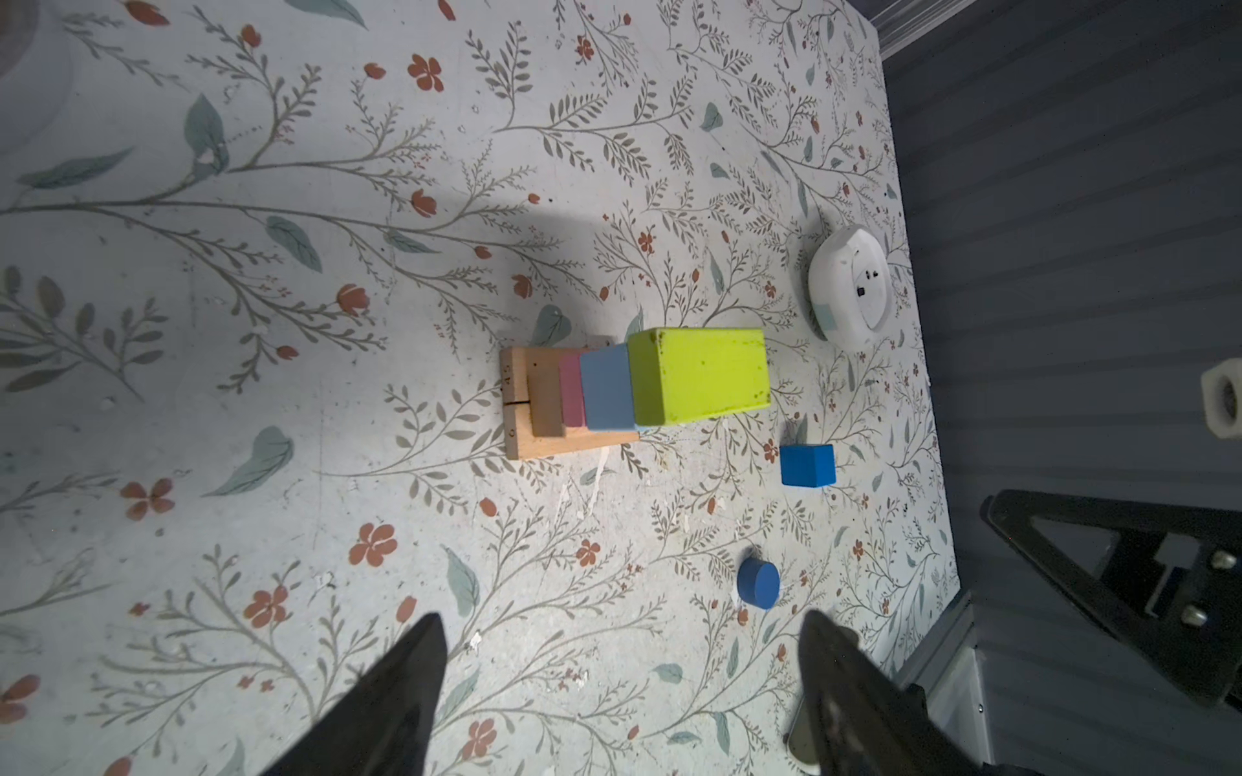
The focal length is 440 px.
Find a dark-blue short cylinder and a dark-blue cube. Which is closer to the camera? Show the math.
Dark-blue short cylinder: pixel (757, 584), depth ≈ 30.1 cm
Dark-blue cube: pixel (807, 464), depth ≈ 33.8 cm
Depths: 30.1 < 33.8
Answer: dark-blue short cylinder
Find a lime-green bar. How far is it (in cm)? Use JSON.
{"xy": [699, 376], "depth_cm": 15.0}
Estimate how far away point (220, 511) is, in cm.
15.0
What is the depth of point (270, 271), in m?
0.164
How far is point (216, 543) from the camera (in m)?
0.149
